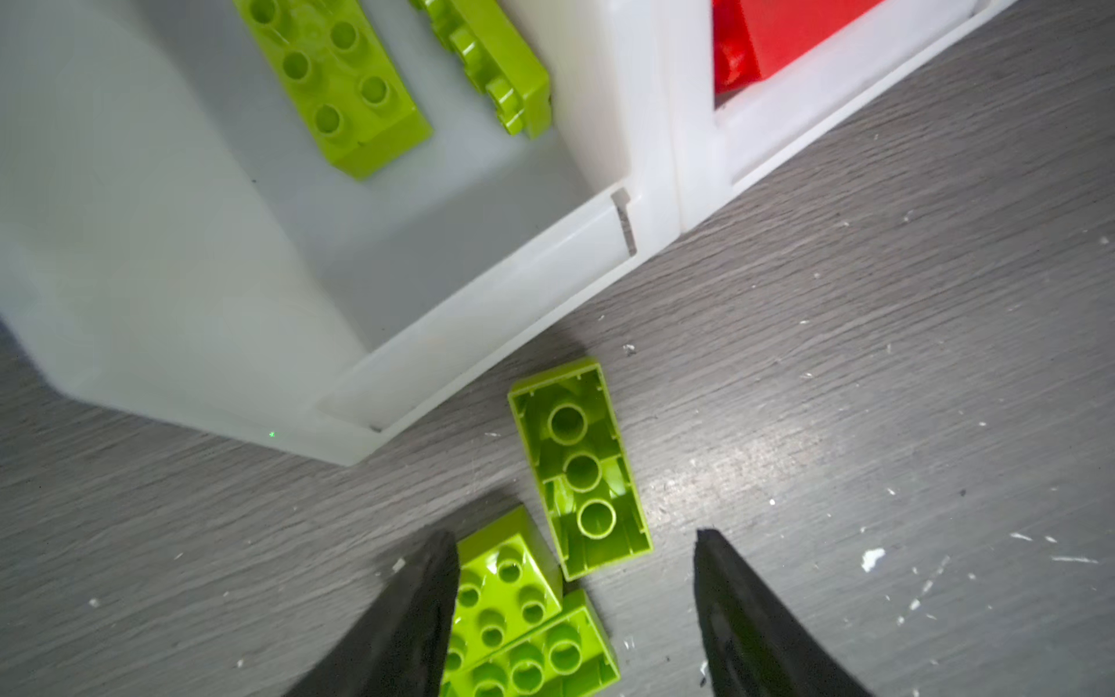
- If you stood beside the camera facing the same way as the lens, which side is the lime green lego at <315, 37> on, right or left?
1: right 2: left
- 2
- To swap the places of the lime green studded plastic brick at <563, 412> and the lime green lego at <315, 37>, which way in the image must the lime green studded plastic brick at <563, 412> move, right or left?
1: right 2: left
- 2
